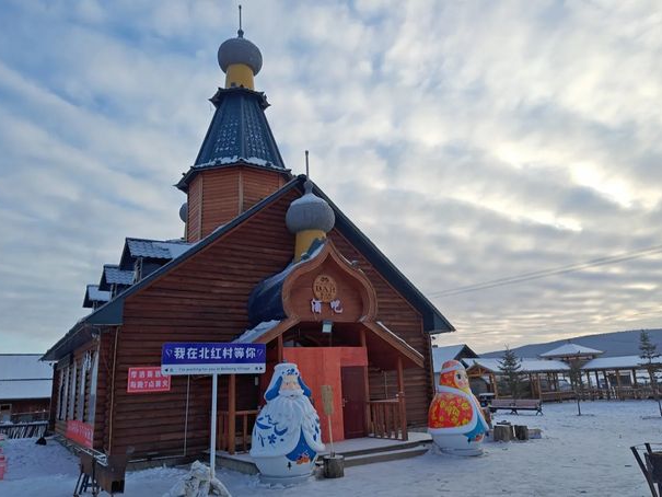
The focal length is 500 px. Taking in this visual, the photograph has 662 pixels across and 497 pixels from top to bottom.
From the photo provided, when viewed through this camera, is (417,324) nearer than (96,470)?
No

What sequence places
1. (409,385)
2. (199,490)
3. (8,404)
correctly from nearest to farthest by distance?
(199,490)
(409,385)
(8,404)

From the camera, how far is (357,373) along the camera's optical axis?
43.7 feet

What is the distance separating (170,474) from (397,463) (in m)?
4.78

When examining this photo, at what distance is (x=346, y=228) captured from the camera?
15598mm

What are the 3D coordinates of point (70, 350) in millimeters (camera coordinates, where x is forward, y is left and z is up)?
(17229, 8868, -3487)

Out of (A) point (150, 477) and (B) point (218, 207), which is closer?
(A) point (150, 477)

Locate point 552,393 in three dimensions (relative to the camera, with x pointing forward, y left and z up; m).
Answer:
(35.13, -15.50, -10.17)

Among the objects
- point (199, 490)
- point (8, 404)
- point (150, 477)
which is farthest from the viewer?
point (8, 404)

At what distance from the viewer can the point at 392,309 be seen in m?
15.8

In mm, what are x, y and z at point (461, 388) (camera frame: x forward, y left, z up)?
(11502, -2985, -3198)

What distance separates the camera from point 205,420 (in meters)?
12.0

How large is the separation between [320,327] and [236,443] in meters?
3.59

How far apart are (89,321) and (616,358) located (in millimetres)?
40679

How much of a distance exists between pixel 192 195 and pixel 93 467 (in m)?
11.1

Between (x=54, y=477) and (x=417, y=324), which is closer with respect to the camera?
(x=54, y=477)

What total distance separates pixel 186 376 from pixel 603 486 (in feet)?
28.9

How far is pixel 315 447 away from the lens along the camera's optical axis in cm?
907

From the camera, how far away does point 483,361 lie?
1582 inches

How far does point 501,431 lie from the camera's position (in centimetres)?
1314

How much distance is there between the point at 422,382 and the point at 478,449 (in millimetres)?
4923

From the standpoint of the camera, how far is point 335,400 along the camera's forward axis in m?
12.0

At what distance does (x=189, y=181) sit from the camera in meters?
17.7
